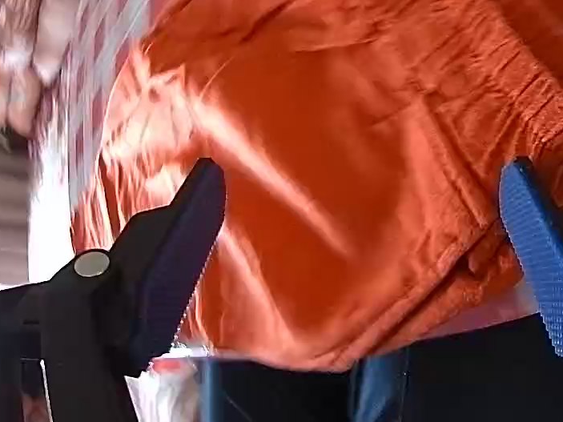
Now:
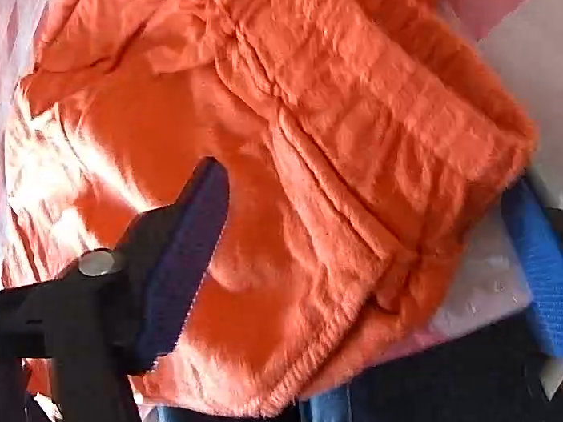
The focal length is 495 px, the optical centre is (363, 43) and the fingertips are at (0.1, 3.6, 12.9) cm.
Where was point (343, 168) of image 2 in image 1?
[464, 147]
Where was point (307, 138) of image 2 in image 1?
[437, 119]
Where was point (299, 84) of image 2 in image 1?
[438, 73]
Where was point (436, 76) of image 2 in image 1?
[556, 80]
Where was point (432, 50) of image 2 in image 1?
[558, 59]
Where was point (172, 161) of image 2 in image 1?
[303, 131]
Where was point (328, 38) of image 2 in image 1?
[470, 38]
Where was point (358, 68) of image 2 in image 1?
[492, 65]
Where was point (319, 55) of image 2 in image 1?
[459, 51]
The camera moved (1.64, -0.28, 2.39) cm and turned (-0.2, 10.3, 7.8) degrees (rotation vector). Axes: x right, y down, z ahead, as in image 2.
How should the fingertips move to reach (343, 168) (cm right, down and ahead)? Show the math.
Match in image 1: (464, 147)
Lens distortion: too large to triangulate
Depth by eye ≈ 12.1 cm
Right of the camera = (x − centre x) × depth / focal length = (343 − 363) × 12.1 / 495 = -0.5 cm
Down from the camera = (y − centre y) × depth / focal length = (168 − 43) × 12.1 / 495 = 3.1 cm
Offset = (right, down, depth) − fingertips = (-0.5, 3.1, 12.1) − (0.1, 3.6, 12.9) = (-0.6, -0.5, -0.8) cm
Would the fingertips close on that exact spot? yes
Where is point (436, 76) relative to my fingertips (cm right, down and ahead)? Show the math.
Match in image 1: (556, 80)
Lens distortion: too large to triangulate
Depth by eye ≈ 11.6 cm
Right of the camera = (x − centre x) × depth / focal length = (436 − 363) × 11.6 / 495 = 1.7 cm
Down from the camera = (y − centre y) × depth / focal length = (76 − 43) × 11.6 / 495 = 0.8 cm
Offset = (right, down, depth) − fingertips = (1.7, 0.8, 11.6) − (0.1, 3.6, 12.9) = (1.6, -2.8, -1.3) cm
Would the fingertips close on that exact spot? no
